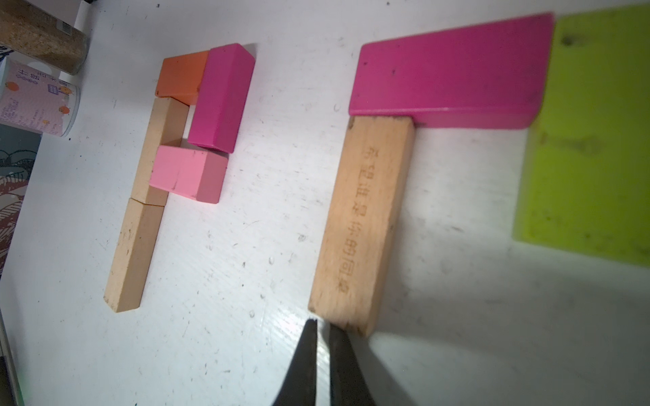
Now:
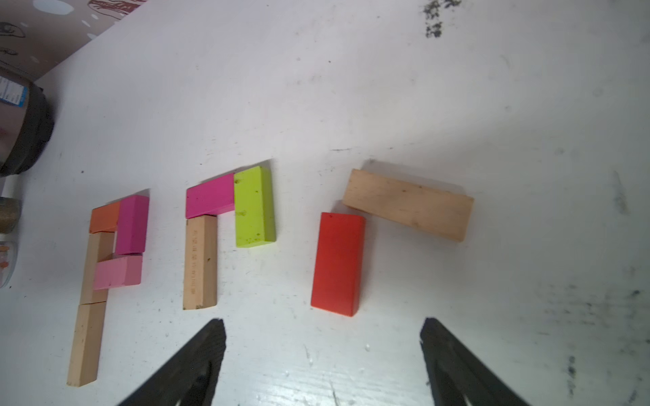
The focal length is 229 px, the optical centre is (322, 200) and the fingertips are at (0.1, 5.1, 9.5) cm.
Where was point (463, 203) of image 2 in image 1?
out of view
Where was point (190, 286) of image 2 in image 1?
[337, 272]
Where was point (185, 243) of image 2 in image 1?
[335, 170]
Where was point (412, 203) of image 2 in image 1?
out of view
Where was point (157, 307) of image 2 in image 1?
[241, 257]
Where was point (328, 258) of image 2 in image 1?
out of view
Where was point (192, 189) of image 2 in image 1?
[381, 46]
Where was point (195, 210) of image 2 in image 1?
[380, 100]
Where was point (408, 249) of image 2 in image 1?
out of view
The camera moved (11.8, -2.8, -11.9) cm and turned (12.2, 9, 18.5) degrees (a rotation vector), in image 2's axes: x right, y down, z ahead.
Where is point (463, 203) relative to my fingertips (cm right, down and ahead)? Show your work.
Match in image 1: out of view, so can't triangulate
Depth by eye ~ 13.0 cm
Right of the camera = (x - centre x) * depth / focal length = (463 - 322) * 13.0 / 229 = 8.0 cm
Down from the camera = (y - centre y) * depth / focal length = (203 - 200) * 13.0 / 229 = 0.2 cm
From the fingertips = (right, down, depth) - fingertips = (8.0, 0.2, 13.0) - (0.1, 5.1, 9.5) = (7.9, -4.9, 3.5) cm
Would the fingertips close on that exact spot? no
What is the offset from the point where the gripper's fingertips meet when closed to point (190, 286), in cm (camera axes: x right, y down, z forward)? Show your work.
Match in image 1: (337, 272)
Lens distortion: small
With the camera's turn undone = (337, 272) rotated by (-12.2, -9, -18.5) degrees = (334, 325)
Disparity in x = 334 - 190 = 144 px
Pixels from centre = 334 - 322 = 12 px
Depth = (focal length * move right - pixels from centre * move ahead) / disparity = (229 * 11.8 - 12 * (-11.9)) / 144 = (2702.2 - (-142.8)) / 144 = 2845 / 144 = 19.8 cm
Right of the camera ~ -11.5 cm
Down from the camera ~ 6.9 cm
From the fingertips = (right, down, depth) - fingertips = (-11.5, 6.9, 19.8) - (0.1, 5.1, 9.5) = (-11.6, 1.8, 10.3) cm
Would the fingertips close on that exact spot? no
